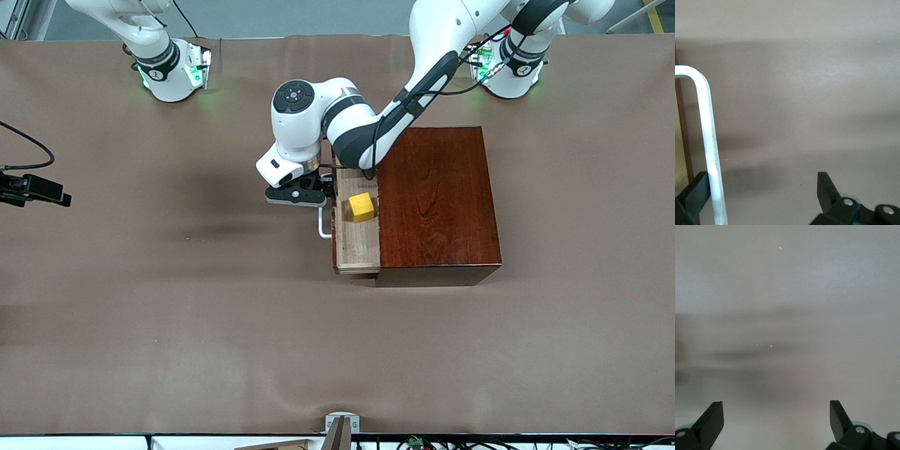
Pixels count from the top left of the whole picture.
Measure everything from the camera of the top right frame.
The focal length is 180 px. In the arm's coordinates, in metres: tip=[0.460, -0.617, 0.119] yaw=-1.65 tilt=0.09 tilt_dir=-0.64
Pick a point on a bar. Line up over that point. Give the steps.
Bar: pixel (711, 140)
Spot straight below the gripper: (765, 152)
Error right in the picture ≈ -0.039 m
Error up in the picture ≈ 0.043 m
Picture right, in the arm's axes = (cos(yaw), sin(yaw)) = (cos(-1.65), sin(-1.65)) = (-0.079, -0.997)
Picture up, in the arm's axes = (-sin(yaw), cos(yaw)) = (0.997, -0.079)
Move = error right × picture right + error up × picture up = -0.039 × (-0.079, -0.997) + 0.043 × (0.997, -0.079) = (0.046, 0.035) m
Goal = tip + move = (0.460, -0.617) + (0.046, 0.035) = (0.506, -0.582) m
Length of the move = √(0.046² + 0.035²) = 0.058 m
Already lined up (within 0.02 m)? 0.058 ≥ 0.02, so no
